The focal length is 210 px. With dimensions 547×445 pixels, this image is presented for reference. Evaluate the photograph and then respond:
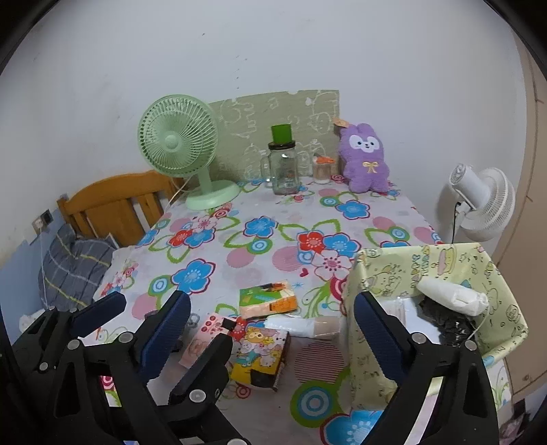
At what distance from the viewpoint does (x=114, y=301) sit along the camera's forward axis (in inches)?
5.04

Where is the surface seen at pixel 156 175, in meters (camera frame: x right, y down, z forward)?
(-0.419, -0.216, 0.659)

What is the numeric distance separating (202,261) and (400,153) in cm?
68.4

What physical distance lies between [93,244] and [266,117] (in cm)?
95.2

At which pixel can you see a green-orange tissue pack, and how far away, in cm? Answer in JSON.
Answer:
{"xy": [268, 300], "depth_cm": 24.7}

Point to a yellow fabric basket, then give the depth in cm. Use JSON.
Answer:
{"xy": [386, 284], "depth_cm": 22.2}

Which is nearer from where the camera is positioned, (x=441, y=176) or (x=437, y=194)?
(x=441, y=176)

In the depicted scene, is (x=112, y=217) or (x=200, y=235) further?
(x=112, y=217)

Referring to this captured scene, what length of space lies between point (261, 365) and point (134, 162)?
2.707ft

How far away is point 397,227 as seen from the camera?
386mm

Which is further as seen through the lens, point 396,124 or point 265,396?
point 396,124

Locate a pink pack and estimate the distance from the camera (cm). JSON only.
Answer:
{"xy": [202, 341], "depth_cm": 23.5}

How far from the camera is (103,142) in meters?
0.606

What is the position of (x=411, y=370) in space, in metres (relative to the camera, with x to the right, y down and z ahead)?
(0.047, 0.046, 0.049)

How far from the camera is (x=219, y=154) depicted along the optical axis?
64.8 centimetres

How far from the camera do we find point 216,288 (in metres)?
0.321

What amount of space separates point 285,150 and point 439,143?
583 mm

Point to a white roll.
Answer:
(451, 296)

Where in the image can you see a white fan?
[482,202]

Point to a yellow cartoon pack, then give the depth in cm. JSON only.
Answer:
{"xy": [262, 356], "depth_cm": 20.1}

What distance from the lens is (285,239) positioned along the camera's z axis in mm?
402

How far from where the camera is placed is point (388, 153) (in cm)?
58.9

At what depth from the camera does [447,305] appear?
0.512 feet
